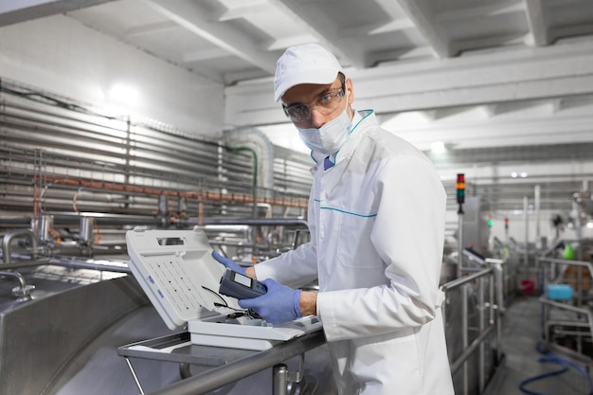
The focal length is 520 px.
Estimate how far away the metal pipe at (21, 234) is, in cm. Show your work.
Edges: (1, 245), (37, 245)
True size: about 13.6 cm
Size in pixels = 37 - 1 = 36 px
Depth = focal length * true size / size in pixels = 520 * 13.6 / 36 = 196.4 cm
